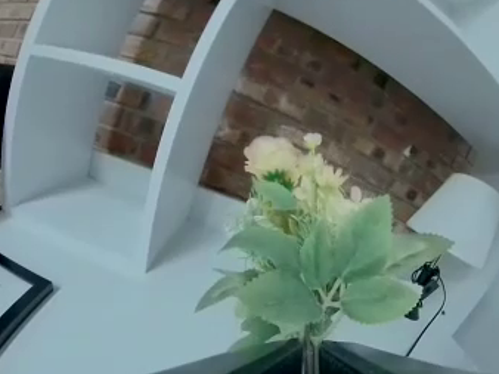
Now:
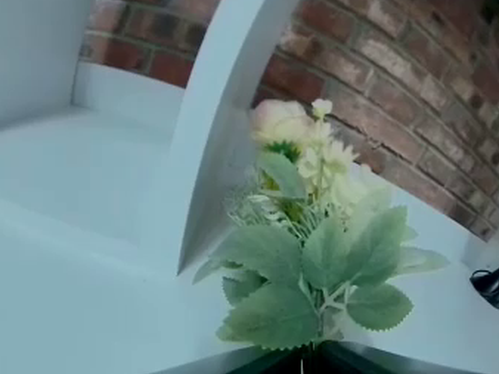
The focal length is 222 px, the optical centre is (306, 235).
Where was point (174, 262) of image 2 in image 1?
[144, 266]
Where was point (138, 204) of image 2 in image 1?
[131, 242]
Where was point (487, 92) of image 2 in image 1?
[389, 143]
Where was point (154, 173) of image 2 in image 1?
[140, 226]
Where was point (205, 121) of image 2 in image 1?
[152, 213]
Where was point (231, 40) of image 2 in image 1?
[156, 188]
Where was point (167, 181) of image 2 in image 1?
[141, 233]
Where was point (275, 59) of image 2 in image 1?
[216, 146]
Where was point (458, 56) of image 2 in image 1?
[356, 122]
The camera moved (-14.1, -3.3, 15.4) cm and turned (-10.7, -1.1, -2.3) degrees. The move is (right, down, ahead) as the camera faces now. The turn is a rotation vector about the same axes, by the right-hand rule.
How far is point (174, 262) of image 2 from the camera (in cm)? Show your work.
In image 1: (144, 266)
Lens distortion: too large to triangulate
Estimated depth ~ 12.0 cm
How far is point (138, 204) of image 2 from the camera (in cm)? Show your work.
In image 1: (131, 242)
Lens distortion: too large to triangulate
Estimated depth ~ 14.7 cm
